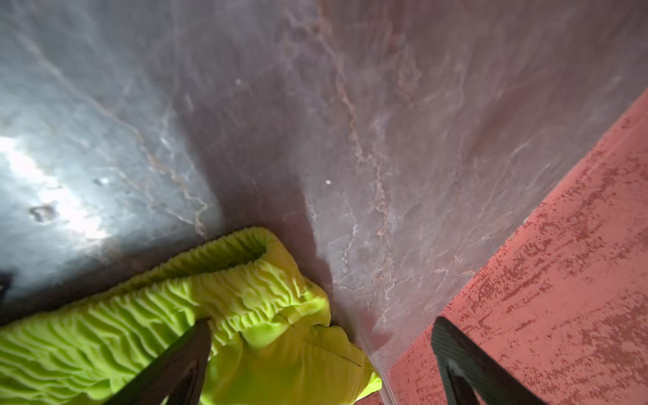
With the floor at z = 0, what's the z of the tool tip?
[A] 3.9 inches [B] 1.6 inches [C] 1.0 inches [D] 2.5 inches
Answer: [B] 1.6 inches
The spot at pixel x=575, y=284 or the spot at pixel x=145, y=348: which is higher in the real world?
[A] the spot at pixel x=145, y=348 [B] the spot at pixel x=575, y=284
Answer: [B] the spot at pixel x=575, y=284
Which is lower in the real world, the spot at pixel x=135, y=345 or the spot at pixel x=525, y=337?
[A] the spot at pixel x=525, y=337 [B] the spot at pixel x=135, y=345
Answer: [B] the spot at pixel x=135, y=345
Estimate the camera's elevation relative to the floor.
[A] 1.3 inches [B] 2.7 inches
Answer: [B] 2.7 inches
